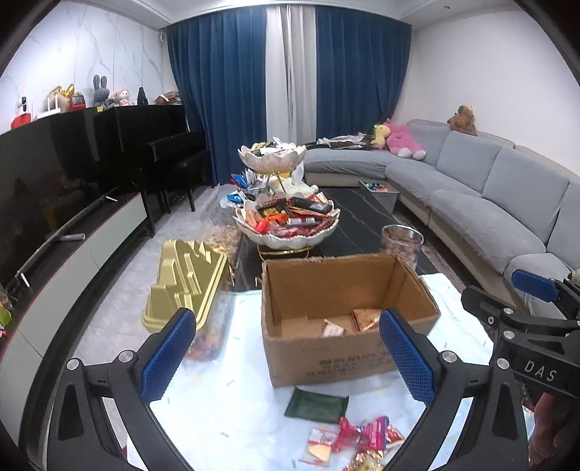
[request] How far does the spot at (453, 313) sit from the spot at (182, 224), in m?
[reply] 1.880m.
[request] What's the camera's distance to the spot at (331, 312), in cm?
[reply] 41.6cm.
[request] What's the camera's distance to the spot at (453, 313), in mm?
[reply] 394mm.
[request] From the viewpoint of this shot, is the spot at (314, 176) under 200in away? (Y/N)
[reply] Y.
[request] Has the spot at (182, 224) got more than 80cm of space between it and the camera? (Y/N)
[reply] Y.
